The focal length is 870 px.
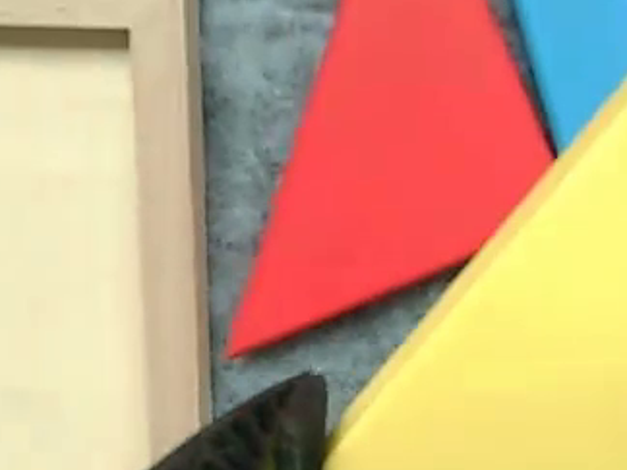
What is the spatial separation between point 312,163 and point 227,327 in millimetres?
39

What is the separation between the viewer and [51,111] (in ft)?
0.524

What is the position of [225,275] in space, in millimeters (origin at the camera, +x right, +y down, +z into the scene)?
(-16, 8, 167)

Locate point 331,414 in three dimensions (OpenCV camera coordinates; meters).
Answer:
(0.004, 0.035, 0.169)

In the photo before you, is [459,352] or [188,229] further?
[188,229]

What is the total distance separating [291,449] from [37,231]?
0.258 feet

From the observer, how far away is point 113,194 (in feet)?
0.532

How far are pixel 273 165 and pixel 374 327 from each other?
36 millimetres

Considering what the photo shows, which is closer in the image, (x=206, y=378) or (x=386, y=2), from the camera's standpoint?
(x=386, y=2)

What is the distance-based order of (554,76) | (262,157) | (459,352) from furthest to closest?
(262,157) > (554,76) > (459,352)

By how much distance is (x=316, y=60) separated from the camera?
0.155 m

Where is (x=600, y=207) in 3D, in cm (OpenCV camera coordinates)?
(3.6, -0.3, 10.8)

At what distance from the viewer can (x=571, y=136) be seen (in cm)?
14.1

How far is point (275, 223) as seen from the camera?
0.504 ft

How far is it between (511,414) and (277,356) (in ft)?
0.213

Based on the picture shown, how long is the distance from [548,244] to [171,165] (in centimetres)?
7.2

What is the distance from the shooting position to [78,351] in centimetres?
17.2

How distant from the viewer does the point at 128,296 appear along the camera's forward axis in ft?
0.549

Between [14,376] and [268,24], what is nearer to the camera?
[268,24]

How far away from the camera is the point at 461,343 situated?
0.112 meters

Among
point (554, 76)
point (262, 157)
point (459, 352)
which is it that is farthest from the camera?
point (262, 157)

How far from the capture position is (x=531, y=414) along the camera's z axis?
11.2 cm

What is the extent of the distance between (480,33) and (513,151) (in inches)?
0.80
